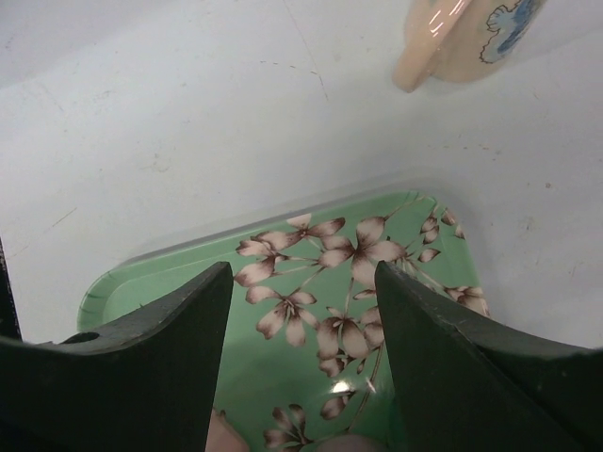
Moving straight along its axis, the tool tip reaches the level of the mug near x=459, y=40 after 18.3 cm.
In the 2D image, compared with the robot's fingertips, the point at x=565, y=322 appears lower.
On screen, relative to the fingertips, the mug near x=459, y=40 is higher.
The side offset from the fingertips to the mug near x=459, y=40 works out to 10.9 cm right.
